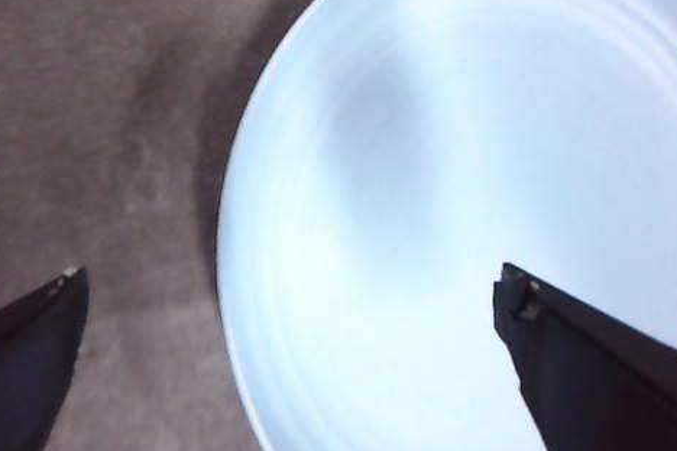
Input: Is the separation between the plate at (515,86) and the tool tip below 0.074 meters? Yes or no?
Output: No.
